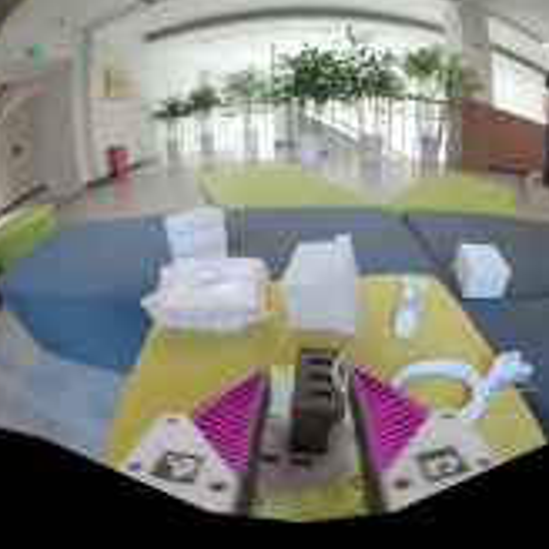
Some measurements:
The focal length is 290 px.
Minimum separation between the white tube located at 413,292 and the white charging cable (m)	0.047
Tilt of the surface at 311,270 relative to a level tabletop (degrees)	9
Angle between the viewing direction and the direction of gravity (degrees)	58
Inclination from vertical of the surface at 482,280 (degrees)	5
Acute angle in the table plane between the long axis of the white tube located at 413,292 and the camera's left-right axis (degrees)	57
